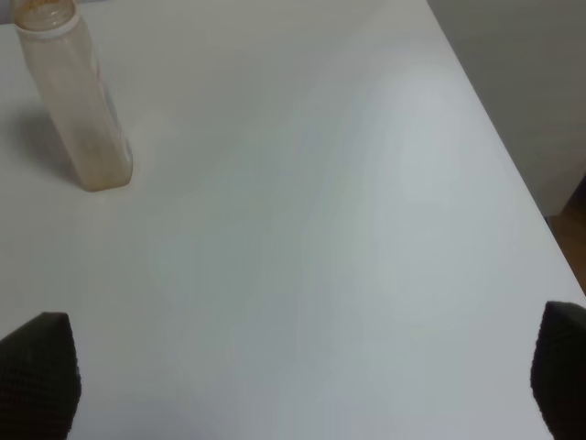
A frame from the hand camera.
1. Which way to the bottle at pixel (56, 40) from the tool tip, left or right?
left
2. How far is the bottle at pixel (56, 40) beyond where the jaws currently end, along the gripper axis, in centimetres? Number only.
27.9
